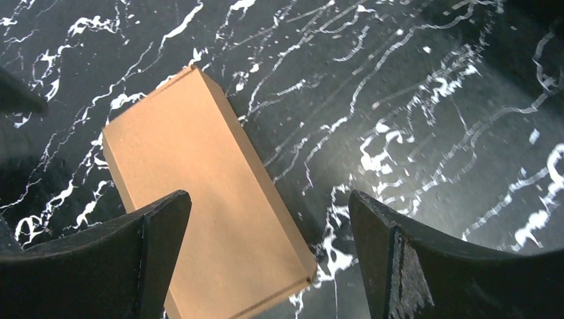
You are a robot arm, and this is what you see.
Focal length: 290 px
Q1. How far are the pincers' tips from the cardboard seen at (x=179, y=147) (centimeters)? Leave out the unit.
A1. 9.8

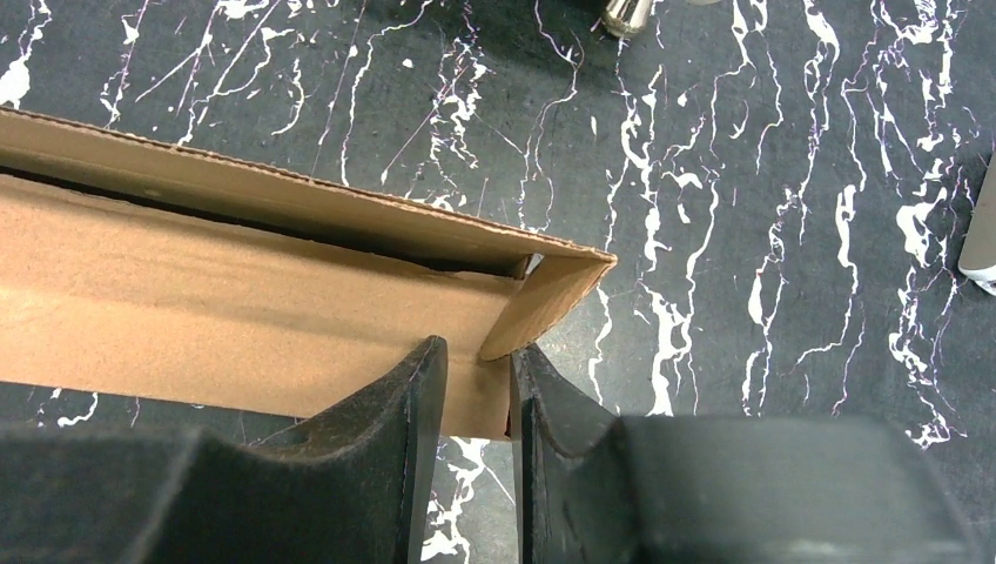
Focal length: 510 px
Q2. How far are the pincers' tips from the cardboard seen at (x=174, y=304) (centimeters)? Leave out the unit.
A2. 8.0

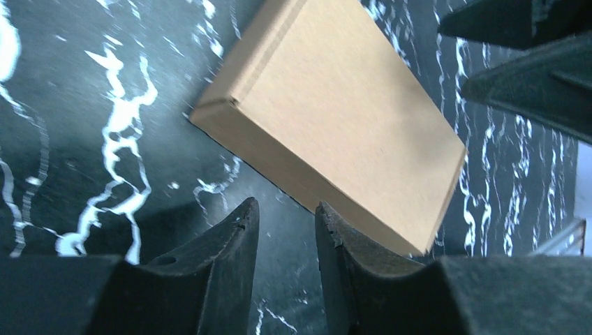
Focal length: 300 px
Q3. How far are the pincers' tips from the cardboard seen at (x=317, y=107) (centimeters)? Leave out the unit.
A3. 5.2

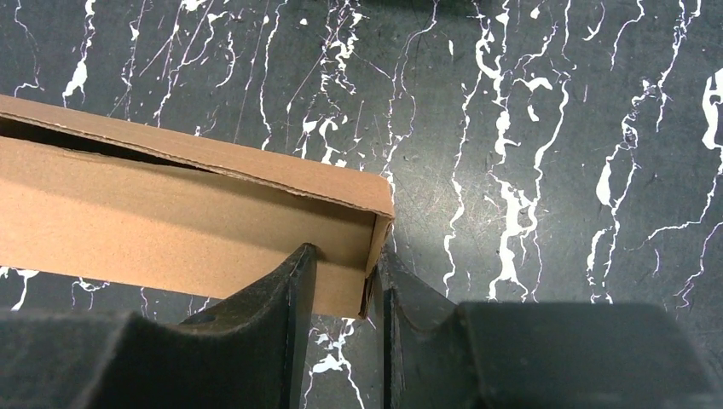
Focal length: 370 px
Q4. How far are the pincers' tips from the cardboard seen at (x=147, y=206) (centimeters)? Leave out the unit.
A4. 8.1

